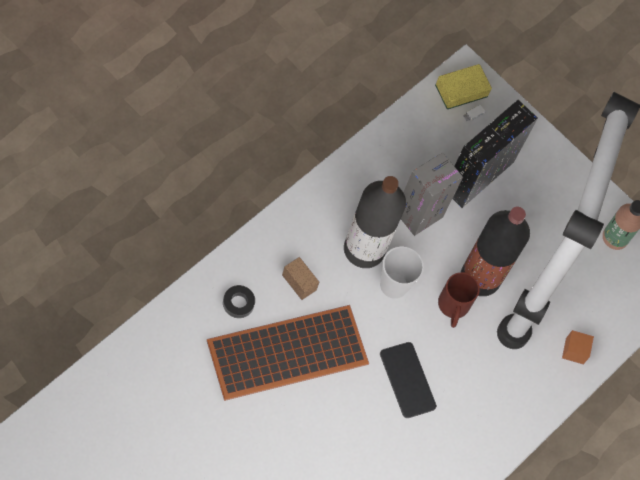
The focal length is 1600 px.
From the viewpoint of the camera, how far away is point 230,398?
3.123 meters

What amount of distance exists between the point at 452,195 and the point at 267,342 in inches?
18.97

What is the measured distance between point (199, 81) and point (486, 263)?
1.249 m

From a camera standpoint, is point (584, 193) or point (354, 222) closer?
point (584, 193)

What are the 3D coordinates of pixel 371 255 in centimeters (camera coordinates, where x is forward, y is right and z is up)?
(322.5, 10.4, -3.1)

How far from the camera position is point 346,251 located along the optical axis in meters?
3.275

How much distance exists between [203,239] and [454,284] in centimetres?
88.7

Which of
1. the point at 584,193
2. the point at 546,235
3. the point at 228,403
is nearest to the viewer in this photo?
the point at 584,193

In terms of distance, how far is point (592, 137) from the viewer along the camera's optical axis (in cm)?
422.3

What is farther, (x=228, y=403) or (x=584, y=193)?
(x=228, y=403)

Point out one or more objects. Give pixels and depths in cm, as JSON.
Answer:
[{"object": "box", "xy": [492, 151], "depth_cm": 320.5}, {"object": "mug", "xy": [458, 296], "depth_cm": 328.5}]

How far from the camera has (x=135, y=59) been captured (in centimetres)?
413.2

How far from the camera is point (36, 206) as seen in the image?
12.882ft

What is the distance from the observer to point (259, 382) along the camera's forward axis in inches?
123.49

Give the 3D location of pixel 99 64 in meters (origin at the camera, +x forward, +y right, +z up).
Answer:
(4.112, -0.567, 0.451)

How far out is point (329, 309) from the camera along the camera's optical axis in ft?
10.581

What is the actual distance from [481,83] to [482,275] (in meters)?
0.482

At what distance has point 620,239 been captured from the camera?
3.337 metres
